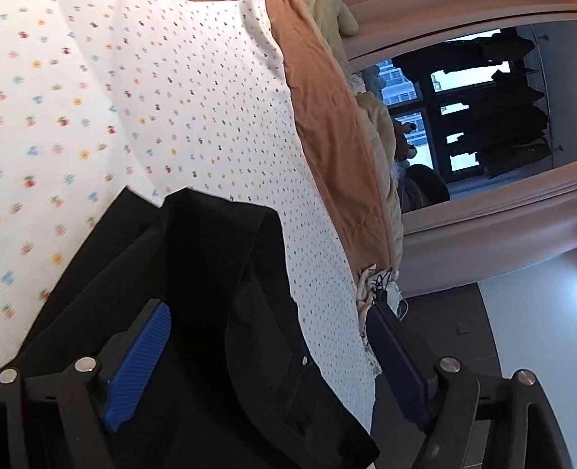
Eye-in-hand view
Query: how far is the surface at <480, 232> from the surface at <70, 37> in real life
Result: 6.8 ft
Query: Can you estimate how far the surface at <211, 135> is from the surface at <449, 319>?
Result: 6.7 ft
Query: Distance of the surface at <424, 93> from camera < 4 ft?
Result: no
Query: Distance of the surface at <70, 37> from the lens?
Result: 0.5 ft
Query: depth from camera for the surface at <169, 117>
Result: 0.9 ft
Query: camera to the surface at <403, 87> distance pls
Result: 6.9 ft
